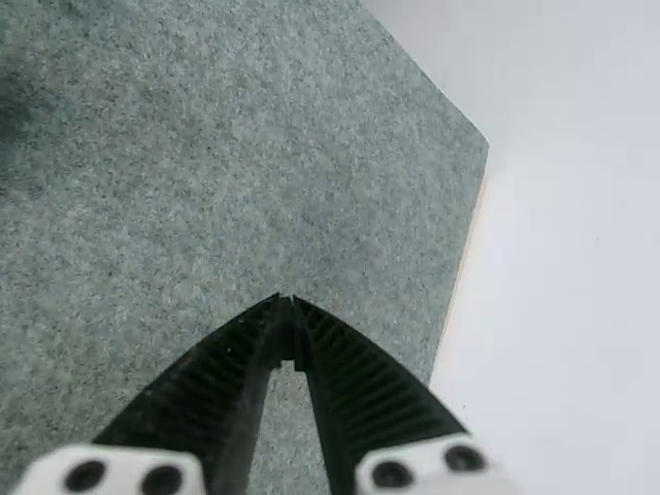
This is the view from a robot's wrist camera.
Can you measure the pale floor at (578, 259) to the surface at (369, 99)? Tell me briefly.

Around 21.8cm.

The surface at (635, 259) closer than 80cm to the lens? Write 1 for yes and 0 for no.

1

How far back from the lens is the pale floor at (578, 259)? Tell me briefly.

Close to 38.7cm.

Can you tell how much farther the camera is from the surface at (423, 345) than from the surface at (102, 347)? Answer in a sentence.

It's 15.5cm deeper.

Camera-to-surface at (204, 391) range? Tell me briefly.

9.4cm.

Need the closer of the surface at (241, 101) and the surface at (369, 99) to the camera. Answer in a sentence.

The surface at (241, 101) is in front.

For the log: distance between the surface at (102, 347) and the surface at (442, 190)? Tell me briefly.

roughly 32.2cm

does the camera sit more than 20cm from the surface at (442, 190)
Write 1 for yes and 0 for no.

1

